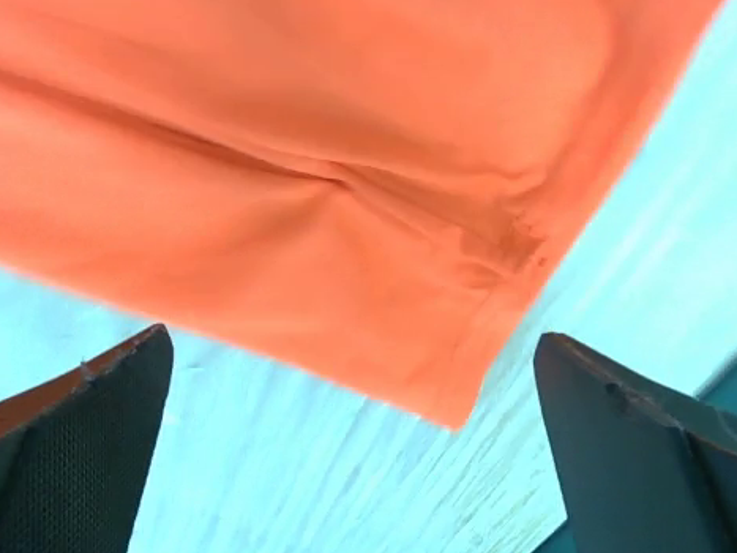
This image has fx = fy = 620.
Give me the range from the camera to point (264, 451). Give it in cm. The depth is 35.1 cm.
What's the depth of point (218, 356) in this frame (cm)? Roughly 31.5 cm.
For this image, determine the depth of point (317, 534). Give it in cm. That's 38.7 cm.
